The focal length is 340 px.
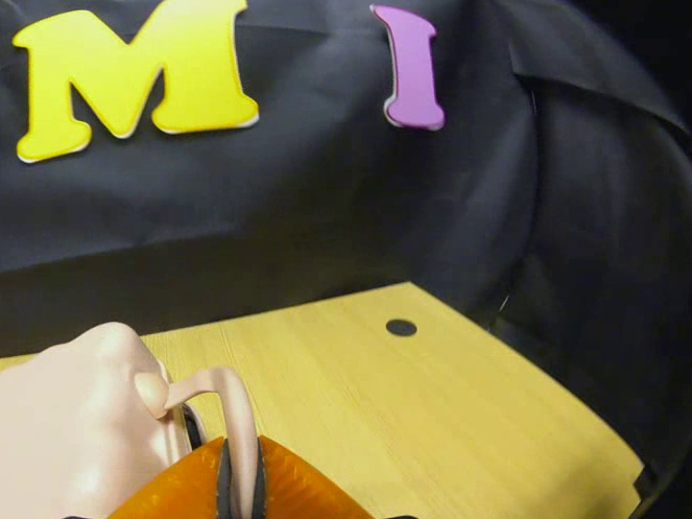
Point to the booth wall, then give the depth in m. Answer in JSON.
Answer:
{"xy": [231, 225], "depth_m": 0.423}

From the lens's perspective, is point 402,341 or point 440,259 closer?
point 402,341

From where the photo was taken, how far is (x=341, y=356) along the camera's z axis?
42.6cm

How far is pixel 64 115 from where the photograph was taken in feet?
0.871

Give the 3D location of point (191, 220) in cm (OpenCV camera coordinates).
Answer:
(-19.6, -6.2, 39.3)

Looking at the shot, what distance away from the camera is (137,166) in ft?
1.108

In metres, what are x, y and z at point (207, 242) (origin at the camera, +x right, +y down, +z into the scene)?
(-0.183, -0.028, 0.413)

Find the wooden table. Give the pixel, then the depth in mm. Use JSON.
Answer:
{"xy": [419, 413], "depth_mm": 332}

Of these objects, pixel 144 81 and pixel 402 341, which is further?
pixel 402 341

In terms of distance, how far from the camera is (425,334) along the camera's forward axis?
0.498 m

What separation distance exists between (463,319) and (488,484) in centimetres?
34.9

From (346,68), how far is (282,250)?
1.129ft

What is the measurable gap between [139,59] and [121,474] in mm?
483

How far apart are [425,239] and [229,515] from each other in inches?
24.32

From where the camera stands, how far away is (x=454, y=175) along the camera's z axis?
0.621 metres

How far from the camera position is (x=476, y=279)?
752 millimetres

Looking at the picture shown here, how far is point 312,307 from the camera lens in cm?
54.4

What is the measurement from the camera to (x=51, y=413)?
85mm
